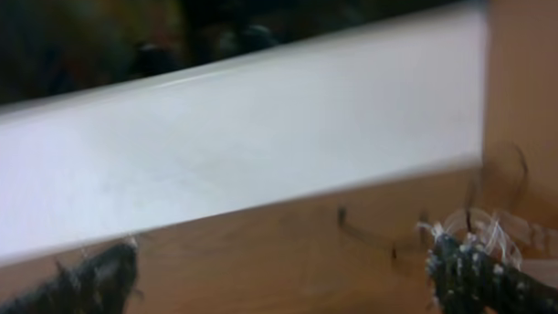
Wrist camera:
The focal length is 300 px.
distance pixel (68, 130) and pixel (155, 182)
I need it in centimetres. Tell me briefly.
~22.9 cm
how far apart pixel (228, 58) and pixel (342, 225)
I need it in centimetres. Tell me briefly.
Looks like 46.5 cm.
how about pixel (554, 153), is it farther than 40 cm from the camera
(yes/no)
yes
Range to pixel (68, 130)? I need it in centimetres. Tell me briefly.
Around 68.2 cm.
Estimate depth: pixel (342, 225). I need it in centimetres. Tell me briefly.
65.2 cm.
Tell me how far into the scene pixel (228, 58) sits, measured from the camera. I need it in centimetres. Tell me briefly.
70.2 cm or so.
Need depth of pixel (545, 153) from the camera. I need it in centimetres. Tell me briefly.
The depth is 60.7 cm.
Distance, pixel (545, 153) to pixel (238, 94)? I need it in centimetres. Tell me briefly.
They're about 65.7 cm apart.
